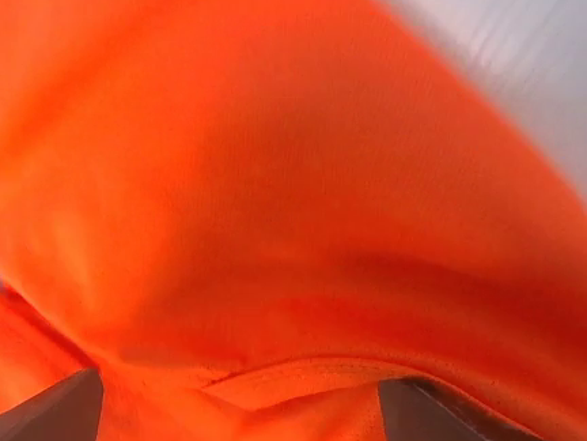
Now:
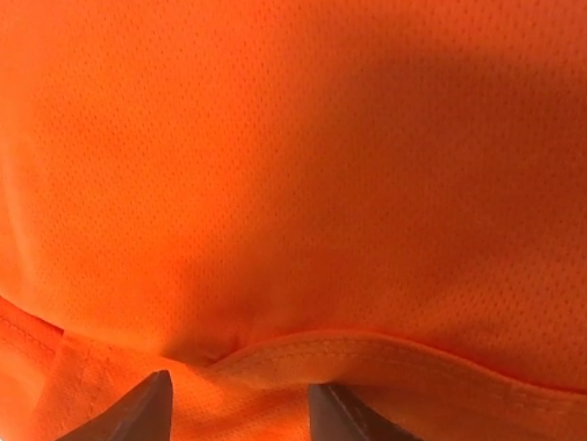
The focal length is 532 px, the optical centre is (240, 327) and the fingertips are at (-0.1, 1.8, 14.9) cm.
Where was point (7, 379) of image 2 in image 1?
out of view
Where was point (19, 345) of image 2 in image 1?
[31, 362]
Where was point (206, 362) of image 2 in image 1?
[207, 383]
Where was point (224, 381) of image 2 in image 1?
[228, 405]
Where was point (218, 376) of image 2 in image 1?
[220, 398]
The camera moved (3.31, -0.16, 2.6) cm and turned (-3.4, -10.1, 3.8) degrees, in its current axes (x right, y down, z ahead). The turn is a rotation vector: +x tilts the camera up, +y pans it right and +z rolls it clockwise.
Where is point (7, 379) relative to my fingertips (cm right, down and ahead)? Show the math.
In image 1: out of view, so can't triangulate
Depth by eye ≈ 21.7 cm
Right of the camera = (x - centre x) × depth / focal length = (7 - 240) × 21.7 / 532 = -9.5 cm
Down from the camera = (y - centre y) × depth / focal length = (379 - 327) × 21.7 / 532 = 2.1 cm
Offset = (right, down, depth) - fingertips = (-9.5, 2.1, 21.7) - (-0.1, 1.8, 14.9) = (-9.4, 0.3, 6.8) cm
Between the fingers? no
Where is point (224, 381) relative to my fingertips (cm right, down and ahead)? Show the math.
In image 1: (228, 405)
Lens distortion: small
With the camera's turn undone = (228, 405) rotated by (3.4, 10.1, -3.8) degrees = (326, 371)
Disparity in x = 326 - 224 = 102 px
Pixels from centre = 326 - 240 = 86 px
Depth = (focal length × move right - pixels from centre × move ahead) / disparity = (532 × 3.31 - 86 × 2.6) / 102 = (1760.92 - 223.6) / 102 = 1537.32 / 102 = 15.1 cm
Right of the camera = (x - centre x) × depth / focal length = (224 - 240) × 15.1 / 532 = -0.5 cm
Down from the camera = (y - centre y) × depth / focal length = (381 - 327) × 15.1 / 532 = 1.5 cm
Offset = (right, down, depth) - fingertips = (-0.5, 1.5, 15.1) - (-0.1, 1.8, 14.9) = (-0.4, -0.3, 0.2) cm
Between the fingers? yes
